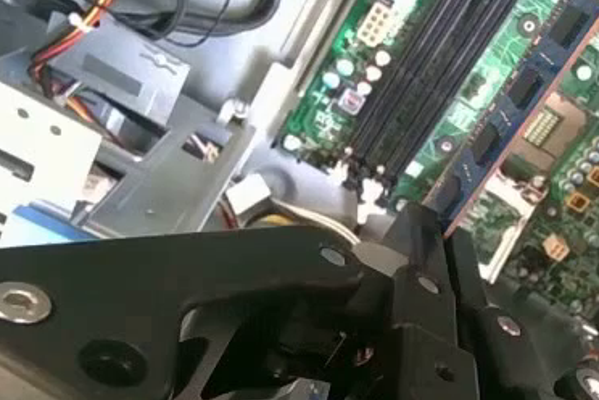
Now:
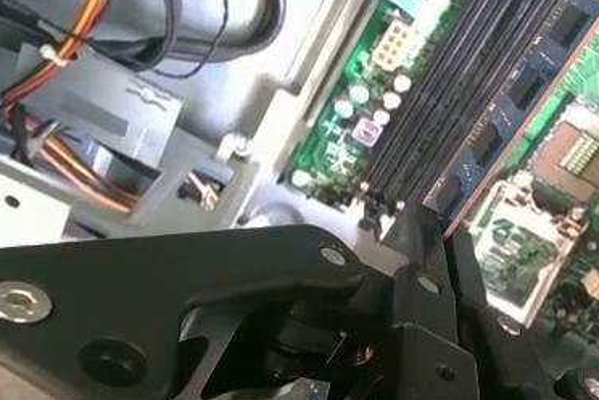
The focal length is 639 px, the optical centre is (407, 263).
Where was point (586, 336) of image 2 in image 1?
[548, 296]
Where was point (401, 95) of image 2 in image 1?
[382, 69]
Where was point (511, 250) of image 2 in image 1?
[479, 214]
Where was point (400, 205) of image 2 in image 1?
[380, 169]
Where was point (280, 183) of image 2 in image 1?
[274, 147]
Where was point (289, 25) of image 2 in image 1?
[284, 5]
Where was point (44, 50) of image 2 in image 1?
[71, 18]
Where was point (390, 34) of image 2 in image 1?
[372, 14]
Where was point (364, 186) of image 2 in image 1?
[348, 150]
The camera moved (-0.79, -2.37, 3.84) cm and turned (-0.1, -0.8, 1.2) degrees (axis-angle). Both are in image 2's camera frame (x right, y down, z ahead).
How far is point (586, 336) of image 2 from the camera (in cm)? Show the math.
Same point in image 1: (548, 296)
Lens distortion: small
Without the rotation = (548, 296) rotated by (0.1, 0.8, -1.2) degrees = (558, 292)
Disparity in y = 292 - 336 = -44 px
Pixels from centre = 292 - 263 = 29 px
Depth = (focal length * move down - pixels from centre * move ahead) / disparity = (639 * (-2.37) - 29 * 3.84) / (-44) = (-1514.43 - 111.36) / (-44) = -1625.79 / (-44) = 36.9 cm
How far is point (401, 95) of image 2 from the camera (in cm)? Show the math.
Same point in image 1: (382, 69)
Lens distortion: small
Without the rotation = (382, 69) rotated by (0.1, 0.8, -1.2) degrees = (387, 68)
Disparity in y = 68 - 95 = -27 px
Pixels from centre = 68 - 263 = -195 px
Depth = (focal length * move down - pixels from centre * move ahead) / disparity = (639 * (-2.37) - (-195) * 3.84) / (-27) = (-1514.43 - (-748.8)) / (-27) = -765.63 / (-27) = 28.4 cm
